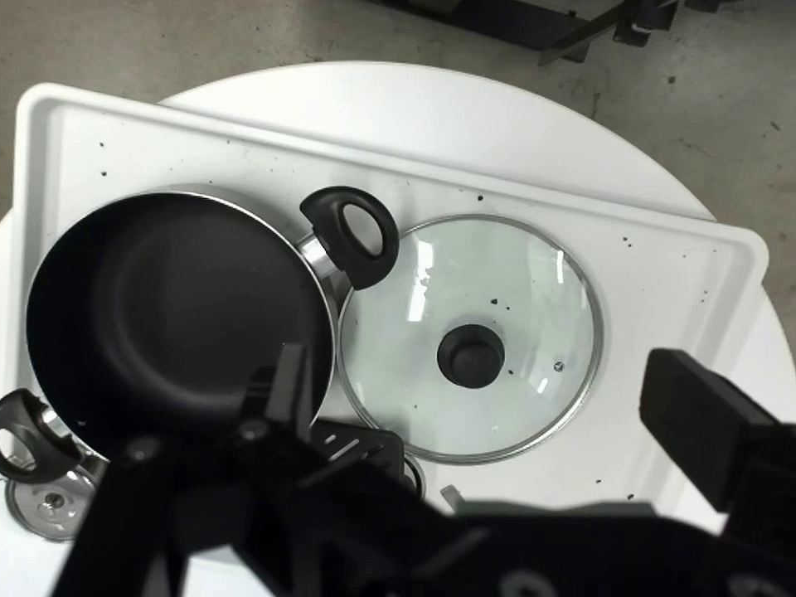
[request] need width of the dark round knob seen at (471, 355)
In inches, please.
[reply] 2.3 in
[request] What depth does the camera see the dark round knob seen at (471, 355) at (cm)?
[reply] 54.3 cm
